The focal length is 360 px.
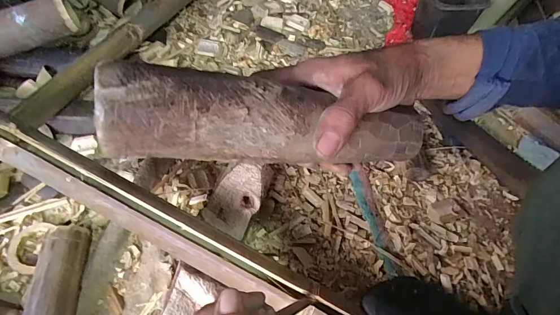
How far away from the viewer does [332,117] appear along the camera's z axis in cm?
25.8

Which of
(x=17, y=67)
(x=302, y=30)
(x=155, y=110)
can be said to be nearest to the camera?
(x=155, y=110)

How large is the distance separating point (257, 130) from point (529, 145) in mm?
626

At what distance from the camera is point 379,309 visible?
17.61 inches

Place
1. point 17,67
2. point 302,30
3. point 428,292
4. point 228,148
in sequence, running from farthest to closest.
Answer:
1. point 302,30
2. point 17,67
3. point 428,292
4. point 228,148

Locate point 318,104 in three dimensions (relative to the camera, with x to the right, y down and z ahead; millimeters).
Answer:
(29, -41, 274)

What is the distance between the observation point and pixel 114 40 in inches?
25.16

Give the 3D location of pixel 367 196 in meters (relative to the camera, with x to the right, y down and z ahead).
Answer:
(0.143, 0.063, 0.583)

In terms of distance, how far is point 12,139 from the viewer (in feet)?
1.420

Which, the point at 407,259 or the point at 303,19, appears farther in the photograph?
the point at 303,19

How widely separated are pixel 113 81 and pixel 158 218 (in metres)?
0.252

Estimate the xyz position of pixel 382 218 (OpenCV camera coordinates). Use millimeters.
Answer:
(163, 96, 565)

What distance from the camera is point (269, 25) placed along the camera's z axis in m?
0.785

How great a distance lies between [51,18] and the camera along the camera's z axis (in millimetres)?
497

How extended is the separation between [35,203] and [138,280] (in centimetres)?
20.5

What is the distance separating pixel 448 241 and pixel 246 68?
1.586ft

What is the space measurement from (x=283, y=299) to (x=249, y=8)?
64.9 cm

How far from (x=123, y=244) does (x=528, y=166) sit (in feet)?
2.215

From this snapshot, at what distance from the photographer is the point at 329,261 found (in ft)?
1.755

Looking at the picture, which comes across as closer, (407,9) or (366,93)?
(366,93)

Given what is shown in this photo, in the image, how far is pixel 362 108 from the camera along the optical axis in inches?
10.35

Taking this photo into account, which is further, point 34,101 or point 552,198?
point 34,101

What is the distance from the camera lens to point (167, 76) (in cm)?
23.3
